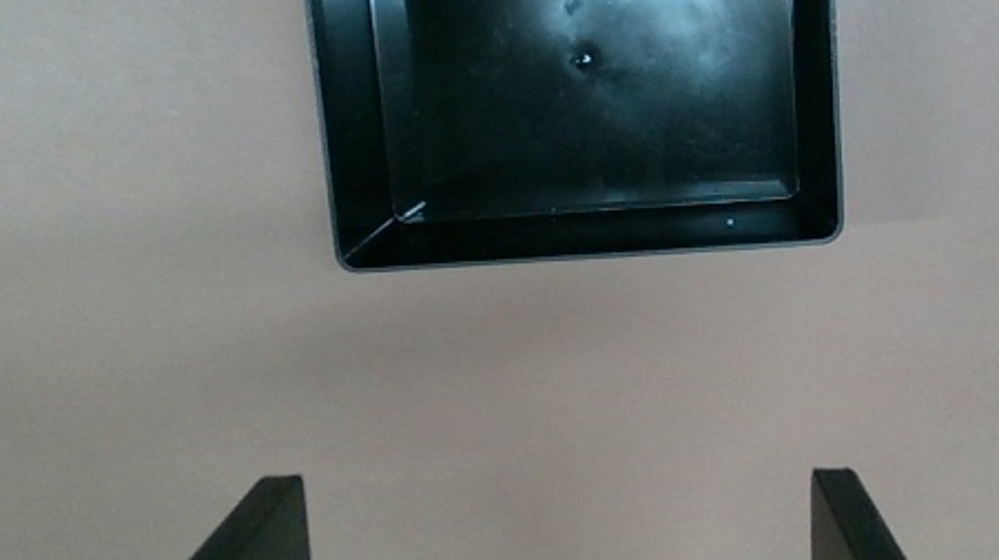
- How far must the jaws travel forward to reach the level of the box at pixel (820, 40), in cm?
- 39.9 cm
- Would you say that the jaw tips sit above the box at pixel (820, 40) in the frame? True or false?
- false
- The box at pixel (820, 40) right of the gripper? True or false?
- true
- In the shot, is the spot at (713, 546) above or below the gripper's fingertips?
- below
